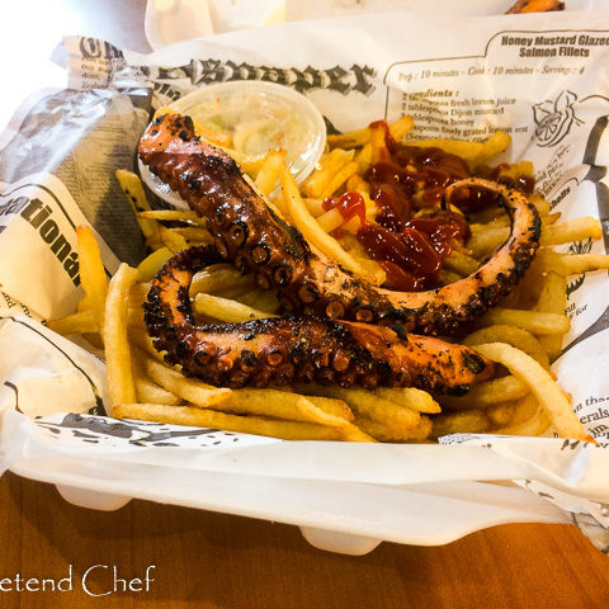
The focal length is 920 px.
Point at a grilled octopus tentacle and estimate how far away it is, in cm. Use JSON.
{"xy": [306, 267], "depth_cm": 35.0}
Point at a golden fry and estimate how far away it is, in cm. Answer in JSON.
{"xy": [227, 421], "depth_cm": 32.4}
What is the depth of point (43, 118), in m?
0.430
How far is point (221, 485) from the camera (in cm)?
29.5
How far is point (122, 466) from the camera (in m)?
0.297
